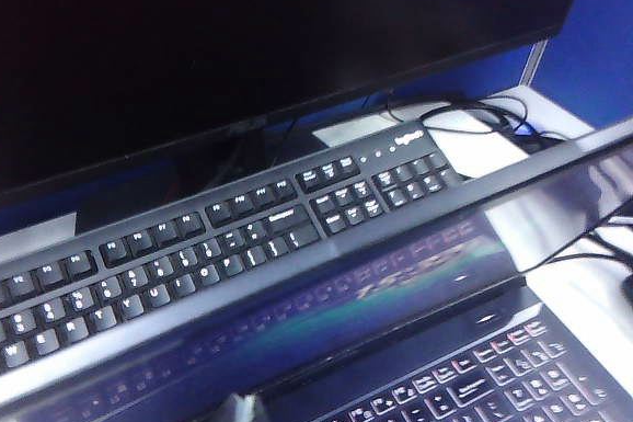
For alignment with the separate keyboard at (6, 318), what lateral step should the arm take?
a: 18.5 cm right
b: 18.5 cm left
b
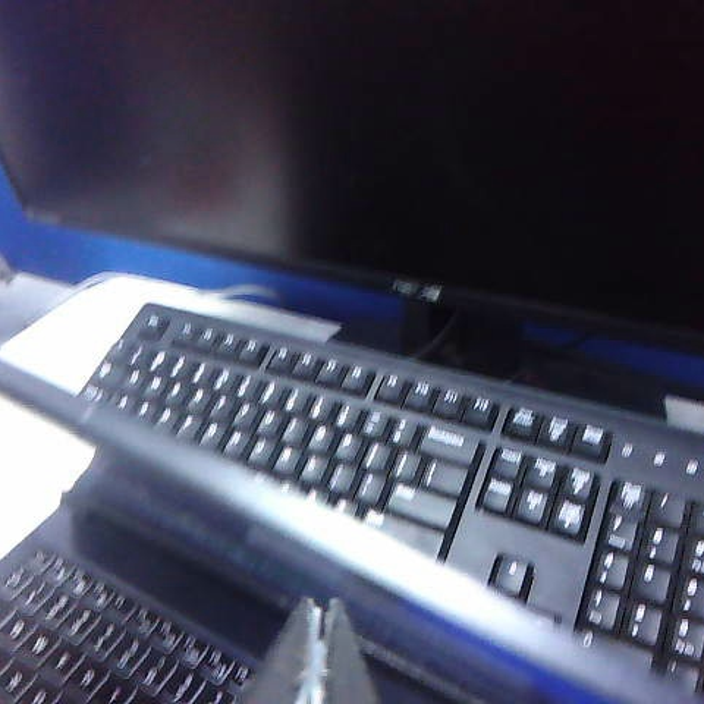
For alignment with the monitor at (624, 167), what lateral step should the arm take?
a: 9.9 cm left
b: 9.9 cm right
b
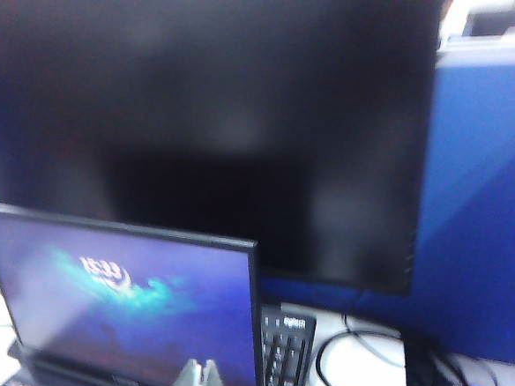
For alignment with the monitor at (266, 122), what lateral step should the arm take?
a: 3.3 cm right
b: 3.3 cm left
a
